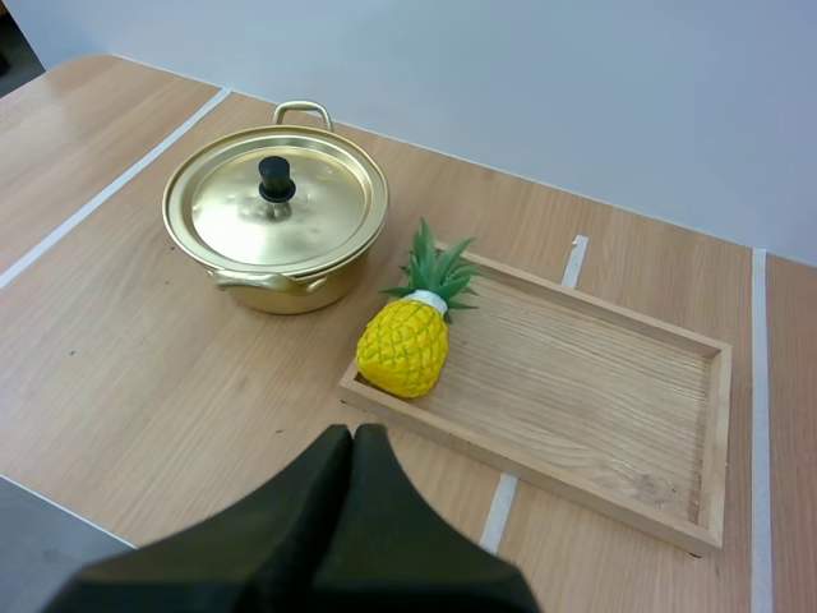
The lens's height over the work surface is 0.340 metres.
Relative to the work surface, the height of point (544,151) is 0.037 metres.
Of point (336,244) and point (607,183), point (607,183) is lower.
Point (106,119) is 0.000 metres above the work surface.
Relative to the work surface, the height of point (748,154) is 0.090 metres.
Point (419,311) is 0.063 metres above the work surface.
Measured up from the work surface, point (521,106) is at 0.077 metres.
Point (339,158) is 0.071 metres above the work surface.
